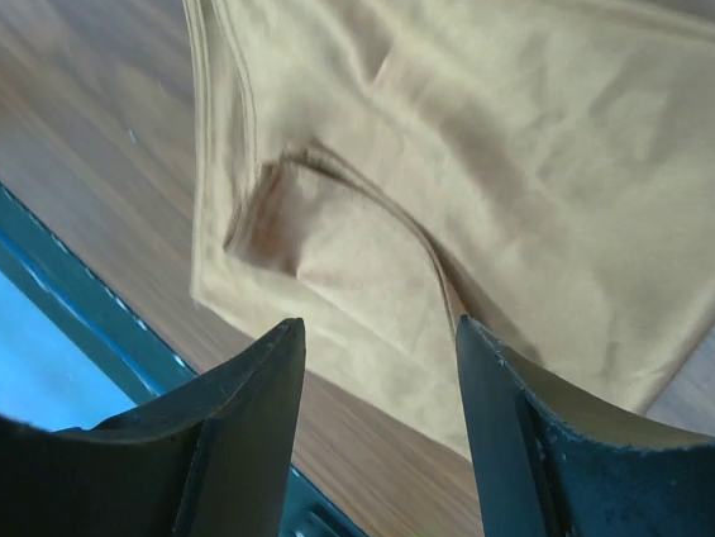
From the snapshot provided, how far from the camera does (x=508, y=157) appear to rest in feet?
0.64

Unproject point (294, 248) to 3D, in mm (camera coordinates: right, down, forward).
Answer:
(-34, -11, 273)

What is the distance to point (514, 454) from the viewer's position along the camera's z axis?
0.271 ft

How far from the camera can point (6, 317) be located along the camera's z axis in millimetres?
546

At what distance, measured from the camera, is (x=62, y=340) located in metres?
0.50

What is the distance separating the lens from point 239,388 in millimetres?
92

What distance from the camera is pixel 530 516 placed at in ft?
0.24

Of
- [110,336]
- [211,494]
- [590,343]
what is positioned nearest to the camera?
[211,494]

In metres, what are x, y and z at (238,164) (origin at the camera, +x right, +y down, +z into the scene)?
(-0.064, -0.056, 0.270)

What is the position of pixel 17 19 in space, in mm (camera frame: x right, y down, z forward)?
(-207, -151, 310)

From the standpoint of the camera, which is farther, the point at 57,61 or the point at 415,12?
the point at 57,61

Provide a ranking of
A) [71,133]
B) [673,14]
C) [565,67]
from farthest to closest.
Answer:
[71,133], [565,67], [673,14]

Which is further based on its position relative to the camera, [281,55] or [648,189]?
[281,55]

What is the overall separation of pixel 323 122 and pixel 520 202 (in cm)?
9.7

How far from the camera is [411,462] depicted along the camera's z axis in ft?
1.06

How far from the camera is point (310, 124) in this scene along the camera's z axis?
0.768ft

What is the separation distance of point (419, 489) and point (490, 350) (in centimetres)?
25.7

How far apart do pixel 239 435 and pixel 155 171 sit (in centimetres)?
26.7

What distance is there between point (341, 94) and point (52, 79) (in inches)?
8.47

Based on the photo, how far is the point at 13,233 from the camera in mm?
447

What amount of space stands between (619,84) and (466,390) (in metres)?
0.12

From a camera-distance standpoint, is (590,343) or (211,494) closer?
(211,494)

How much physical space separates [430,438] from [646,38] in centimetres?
23.7
